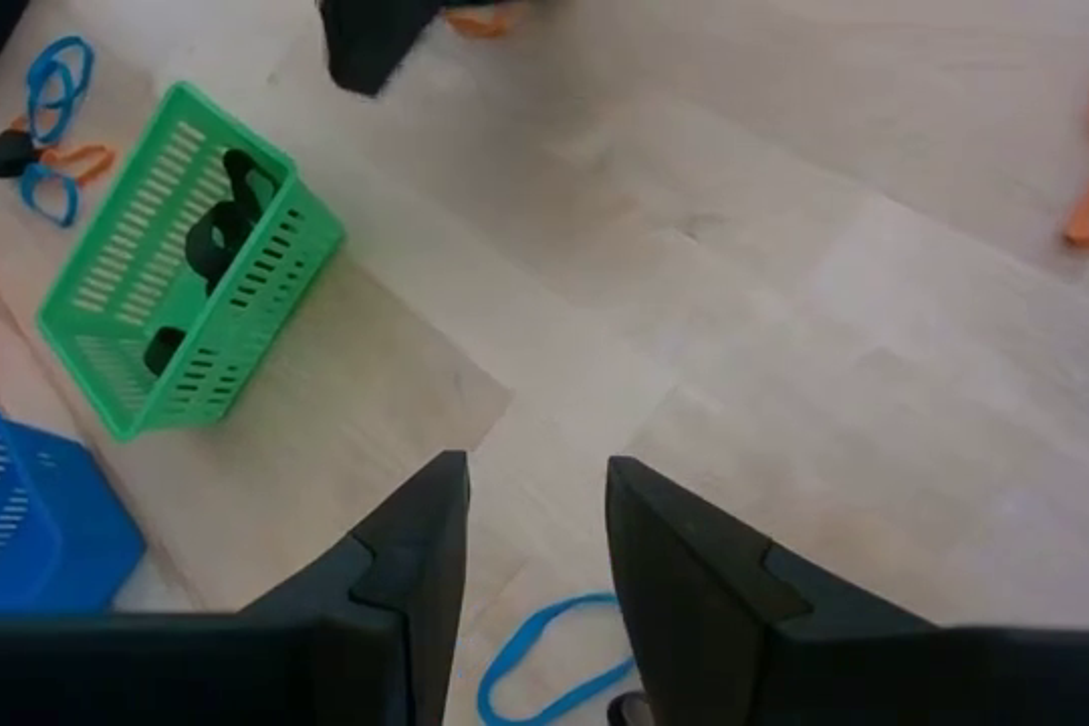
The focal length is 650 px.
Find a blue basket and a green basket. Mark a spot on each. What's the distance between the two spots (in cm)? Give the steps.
Blue basket: at (19, 545), depth ≈ 39.9 cm
Green basket: at (126, 291), depth ≈ 36.6 cm
Gap in the image plane ≈ 17.5 cm
Depth gap = 39.9 − 36.6 = 3.3 cm
Straight-line distance = √(gap in the image plane² + depth gap²) = √(17.5² + 3.3²) = 17.8 cm
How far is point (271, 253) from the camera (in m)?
0.301
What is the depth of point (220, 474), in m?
0.344
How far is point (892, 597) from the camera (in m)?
0.207
